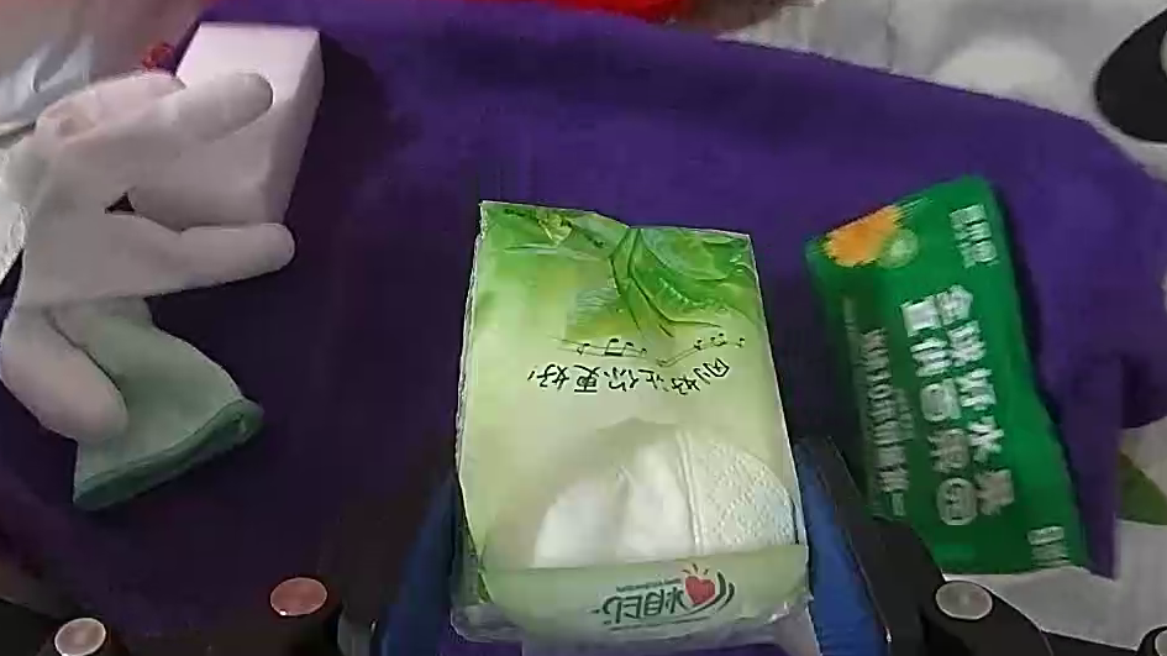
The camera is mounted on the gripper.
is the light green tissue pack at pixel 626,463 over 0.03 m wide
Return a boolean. True
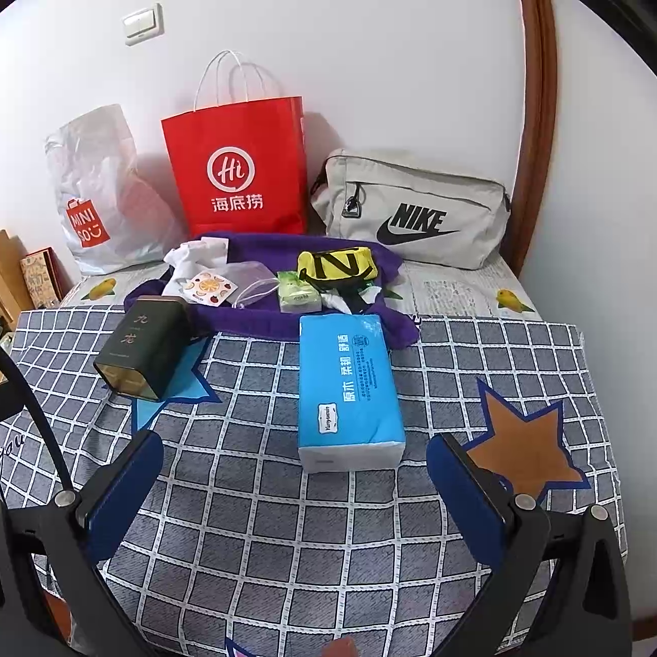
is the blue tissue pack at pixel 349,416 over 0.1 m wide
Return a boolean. False
